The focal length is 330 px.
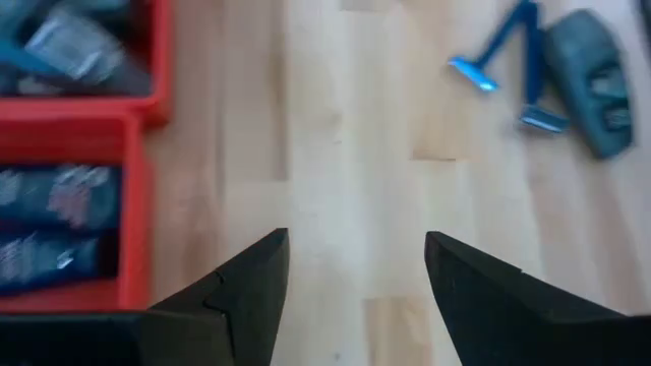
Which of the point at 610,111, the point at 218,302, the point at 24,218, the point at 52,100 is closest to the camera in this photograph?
the point at 218,302

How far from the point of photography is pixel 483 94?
0.259m

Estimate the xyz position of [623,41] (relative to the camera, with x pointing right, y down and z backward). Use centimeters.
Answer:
(26.2, -12.9, -29.0)

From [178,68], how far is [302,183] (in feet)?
0.391

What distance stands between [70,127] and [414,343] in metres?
0.233

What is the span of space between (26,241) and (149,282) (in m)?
0.065

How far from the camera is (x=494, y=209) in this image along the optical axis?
23.9cm

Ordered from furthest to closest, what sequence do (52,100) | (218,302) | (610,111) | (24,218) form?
(610,111) → (24,218) → (52,100) → (218,302)

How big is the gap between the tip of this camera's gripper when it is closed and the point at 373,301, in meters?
0.120

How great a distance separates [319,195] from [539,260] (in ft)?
0.543

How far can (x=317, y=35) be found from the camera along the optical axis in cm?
25.0

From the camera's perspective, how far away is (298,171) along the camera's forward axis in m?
0.226

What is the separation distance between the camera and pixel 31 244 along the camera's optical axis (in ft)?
0.574

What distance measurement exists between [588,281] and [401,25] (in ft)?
0.782

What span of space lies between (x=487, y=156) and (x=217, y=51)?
21.4 cm

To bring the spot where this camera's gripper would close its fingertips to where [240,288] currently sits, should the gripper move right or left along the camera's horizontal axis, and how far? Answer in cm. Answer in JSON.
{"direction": "left", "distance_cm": 2.8}

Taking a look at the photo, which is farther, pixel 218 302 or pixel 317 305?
pixel 317 305

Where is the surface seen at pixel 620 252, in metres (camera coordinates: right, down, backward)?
(0.221, 0.050, -0.246)

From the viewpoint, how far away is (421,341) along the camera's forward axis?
213 millimetres

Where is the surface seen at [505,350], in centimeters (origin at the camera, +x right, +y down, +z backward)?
(3.6, 3.3, -6.7)

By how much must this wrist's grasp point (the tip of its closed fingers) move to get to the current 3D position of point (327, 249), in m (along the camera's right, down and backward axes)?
(-0.011, 0.022, -0.107)

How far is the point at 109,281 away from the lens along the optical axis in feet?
0.607

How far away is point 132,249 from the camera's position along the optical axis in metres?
0.157

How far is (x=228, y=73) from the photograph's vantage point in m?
0.234

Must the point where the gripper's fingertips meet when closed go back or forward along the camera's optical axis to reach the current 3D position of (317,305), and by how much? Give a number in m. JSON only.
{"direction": "forward", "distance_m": 0.099}

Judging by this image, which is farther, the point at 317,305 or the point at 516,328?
the point at 317,305

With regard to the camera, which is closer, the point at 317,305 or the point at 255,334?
the point at 255,334
